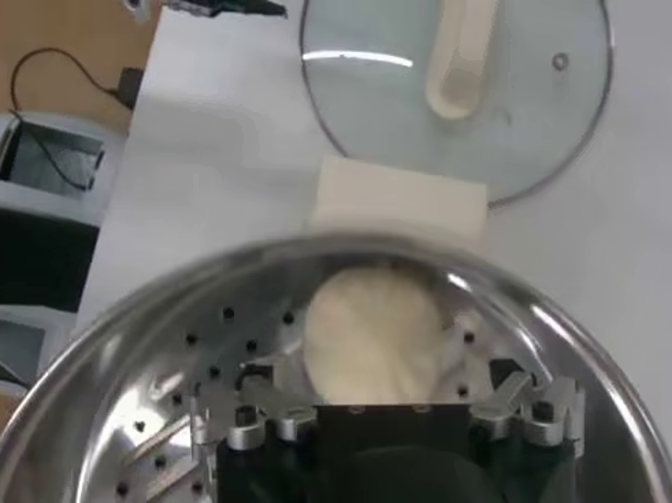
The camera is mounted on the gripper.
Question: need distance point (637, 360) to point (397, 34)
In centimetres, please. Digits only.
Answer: 36.5

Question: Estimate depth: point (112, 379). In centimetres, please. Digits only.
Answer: 24.6

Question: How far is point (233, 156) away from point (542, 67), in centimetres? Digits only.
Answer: 28.8

